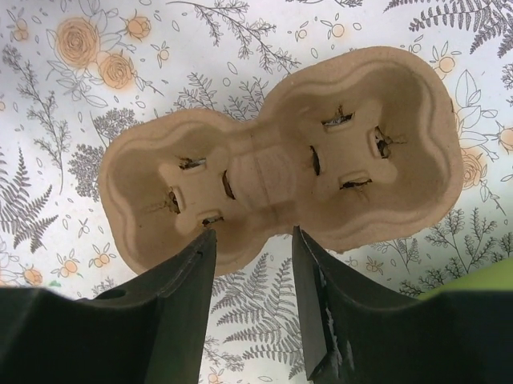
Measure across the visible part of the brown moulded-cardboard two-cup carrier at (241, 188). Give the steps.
Physical size ~ 21.3 cm
Edge pixels: (112, 232), (455, 118)
Size in the image = sqrt((455 - 112)**2 + (232 - 118)**2) = 361 px
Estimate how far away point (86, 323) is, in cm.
4.3
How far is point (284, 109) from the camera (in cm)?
18.4
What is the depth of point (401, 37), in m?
0.225
